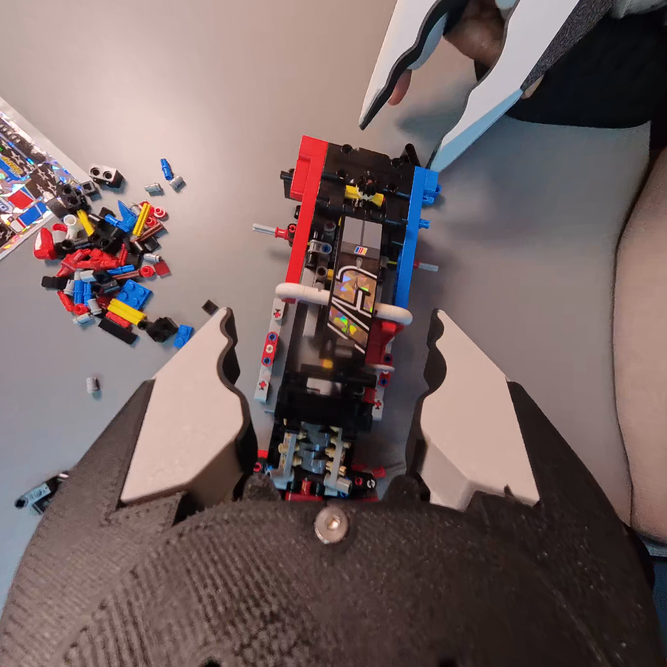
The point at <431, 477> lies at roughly 7.0 centimeters from the camera.
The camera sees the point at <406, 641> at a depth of 3.8 centimeters.
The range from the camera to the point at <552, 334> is 23.3 centimeters.
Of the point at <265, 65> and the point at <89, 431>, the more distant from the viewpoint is the point at <265, 65>.
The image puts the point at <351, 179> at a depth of 17.0 centimeters.
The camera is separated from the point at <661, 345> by 20.8 centimeters.
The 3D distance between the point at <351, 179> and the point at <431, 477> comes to 16.5 centimeters.
